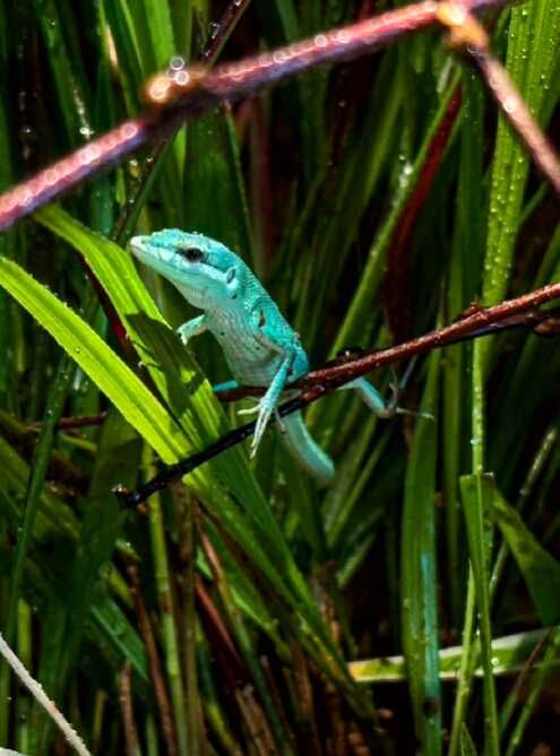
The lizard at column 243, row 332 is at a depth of 0.262 metres.
